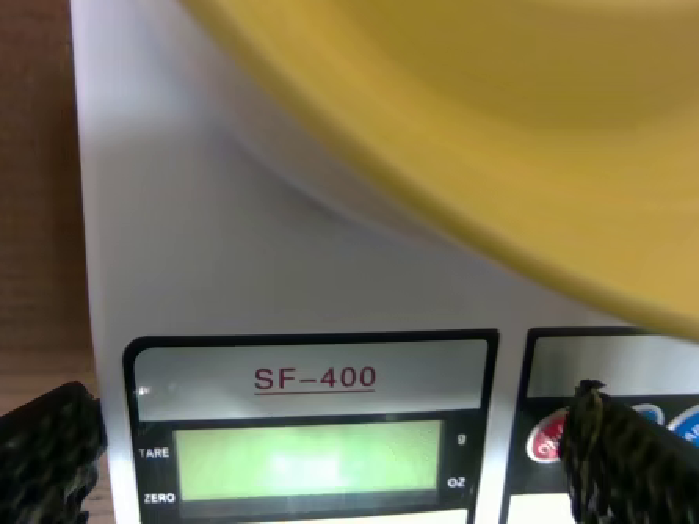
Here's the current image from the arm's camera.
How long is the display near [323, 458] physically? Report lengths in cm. 5.0 centimeters
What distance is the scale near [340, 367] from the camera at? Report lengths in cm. 9.3 centimeters
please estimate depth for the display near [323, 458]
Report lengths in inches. 3.9 inches
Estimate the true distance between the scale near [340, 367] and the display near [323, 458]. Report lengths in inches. 0.8 inches
